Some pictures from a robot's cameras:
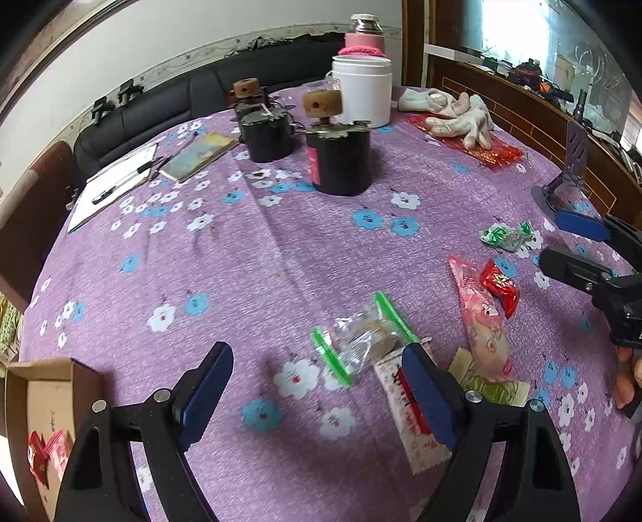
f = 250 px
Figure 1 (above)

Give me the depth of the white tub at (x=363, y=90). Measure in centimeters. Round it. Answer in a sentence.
Seen from the camera, the white tub at (x=363, y=90) lies at a depth of 25 cm.
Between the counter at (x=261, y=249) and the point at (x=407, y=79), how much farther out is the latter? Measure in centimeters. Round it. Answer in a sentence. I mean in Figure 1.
The difference in camera distance, the point at (x=407, y=79) minus the counter at (x=261, y=249), is 88 cm.
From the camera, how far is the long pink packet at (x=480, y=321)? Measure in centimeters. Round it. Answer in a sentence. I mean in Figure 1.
Relative to the camera, the long pink packet at (x=480, y=321) sits at a depth of 12 cm.
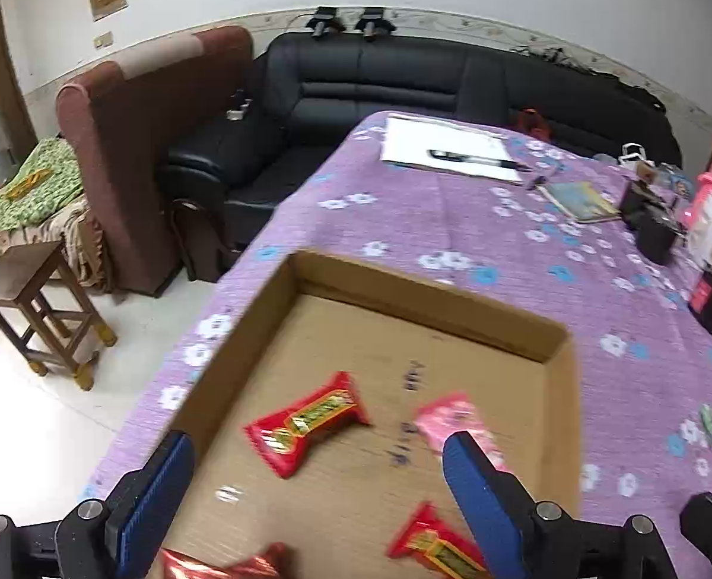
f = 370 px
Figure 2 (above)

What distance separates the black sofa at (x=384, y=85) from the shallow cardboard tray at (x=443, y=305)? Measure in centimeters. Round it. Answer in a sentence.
The distance separating the black sofa at (x=384, y=85) and the shallow cardboard tray at (x=443, y=305) is roughly 128 cm.
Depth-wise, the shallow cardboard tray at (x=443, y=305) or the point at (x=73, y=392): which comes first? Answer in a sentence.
Of the shallow cardboard tray at (x=443, y=305) and the point at (x=73, y=392), the one in front from the camera's view is the shallow cardboard tray at (x=443, y=305).
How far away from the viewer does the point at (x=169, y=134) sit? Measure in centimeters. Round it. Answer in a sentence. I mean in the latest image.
The range from the camera to the point at (x=169, y=134) is 108 cm.
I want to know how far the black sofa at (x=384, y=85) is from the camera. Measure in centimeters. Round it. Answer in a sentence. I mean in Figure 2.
Judging by eye, the black sofa at (x=384, y=85) is 124 cm from the camera.
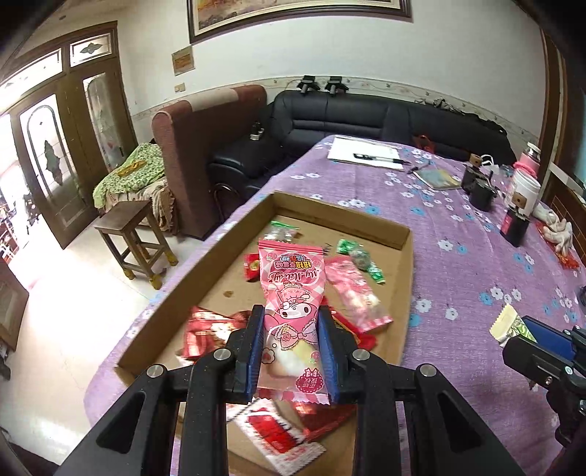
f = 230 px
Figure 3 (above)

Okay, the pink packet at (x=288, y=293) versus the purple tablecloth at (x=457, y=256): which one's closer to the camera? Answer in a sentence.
Of the pink packet at (x=288, y=293) and the purple tablecloth at (x=457, y=256), nearest the camera position is the pink packet.
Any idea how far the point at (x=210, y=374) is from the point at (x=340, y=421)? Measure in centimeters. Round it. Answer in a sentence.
A string stretched from the point at (x=210, y=374) to the point at (x=340, y=421) would measure 13 cm.
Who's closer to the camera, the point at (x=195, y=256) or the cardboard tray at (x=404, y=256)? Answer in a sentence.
Of the point at (x=195, y=256) and the cardboard tray at (x=404, y=256), the lower depth value goes to the cardboard tray at (x=404, y=256).
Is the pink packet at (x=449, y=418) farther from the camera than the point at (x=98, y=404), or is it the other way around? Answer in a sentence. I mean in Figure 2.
For the pink packet at (x=449, y=418) versus the point at (x=98, y=404), the deeper object is the point at (x=98, y=404).
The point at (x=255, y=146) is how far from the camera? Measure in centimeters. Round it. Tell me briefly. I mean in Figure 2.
The point at (x=255, y=146) sits 120 cm from the camera.
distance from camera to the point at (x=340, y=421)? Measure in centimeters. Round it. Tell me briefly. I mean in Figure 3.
The point at (x=340, y=421) is at a depth of 13 cm.
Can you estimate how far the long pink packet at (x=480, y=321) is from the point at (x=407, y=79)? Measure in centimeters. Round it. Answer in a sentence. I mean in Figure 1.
A string stretched from the point at (x=407, y=79) to the long pink packet at (x=480, y=321) would measure 161 cm.
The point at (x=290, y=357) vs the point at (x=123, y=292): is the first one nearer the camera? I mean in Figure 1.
yes
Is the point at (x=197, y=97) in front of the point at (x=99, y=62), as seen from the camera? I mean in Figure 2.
yes
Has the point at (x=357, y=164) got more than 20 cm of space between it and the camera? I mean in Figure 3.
yes
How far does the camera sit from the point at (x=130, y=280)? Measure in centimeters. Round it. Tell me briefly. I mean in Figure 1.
The point at (x=130, y=280) is at a depth of 18 cm.
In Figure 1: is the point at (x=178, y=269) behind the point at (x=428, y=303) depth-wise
yes
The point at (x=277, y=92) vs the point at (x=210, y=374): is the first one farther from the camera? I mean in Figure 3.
yes
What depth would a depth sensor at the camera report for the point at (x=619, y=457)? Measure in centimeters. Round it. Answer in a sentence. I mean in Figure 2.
The camera sees the point at (x=619, y=457) at a depth of 18 cm.
